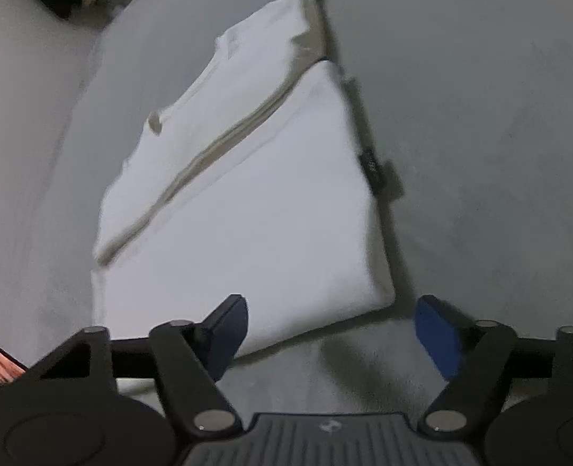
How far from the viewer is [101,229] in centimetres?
45.4

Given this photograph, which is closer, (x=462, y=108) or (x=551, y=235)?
(x=551, y=235)

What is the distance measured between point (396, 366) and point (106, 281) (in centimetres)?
37.5

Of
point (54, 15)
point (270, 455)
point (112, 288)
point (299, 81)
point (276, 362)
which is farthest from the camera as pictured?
point (54, 15)

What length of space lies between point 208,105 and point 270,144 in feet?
0.411

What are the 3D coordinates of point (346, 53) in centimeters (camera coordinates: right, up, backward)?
(3.8, 11.8, -23.8)

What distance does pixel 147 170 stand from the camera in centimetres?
41.0

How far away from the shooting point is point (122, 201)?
0.435m

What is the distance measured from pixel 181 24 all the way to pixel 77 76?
2294mm

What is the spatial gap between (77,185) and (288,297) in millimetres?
733

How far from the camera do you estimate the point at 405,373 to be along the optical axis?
5.85 inches

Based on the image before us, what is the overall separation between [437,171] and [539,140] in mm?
49

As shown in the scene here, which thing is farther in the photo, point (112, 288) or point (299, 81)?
point (112, 288)

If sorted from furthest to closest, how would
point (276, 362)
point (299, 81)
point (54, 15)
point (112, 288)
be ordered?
point (54, 15)
point (112, 288)
point (299, 81)
point (276, 362)

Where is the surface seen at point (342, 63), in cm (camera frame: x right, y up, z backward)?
(3.5, 11.0, -23.8)

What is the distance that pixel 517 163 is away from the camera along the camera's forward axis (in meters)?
0.138

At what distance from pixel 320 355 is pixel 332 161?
0.100 meters

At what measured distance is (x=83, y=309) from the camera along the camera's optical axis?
490 mm

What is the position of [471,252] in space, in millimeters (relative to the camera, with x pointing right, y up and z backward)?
(73, -8, -144)

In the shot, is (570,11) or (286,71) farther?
(286,71)

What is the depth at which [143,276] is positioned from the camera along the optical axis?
34.8cm

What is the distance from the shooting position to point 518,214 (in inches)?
5.20

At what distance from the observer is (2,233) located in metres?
1.679
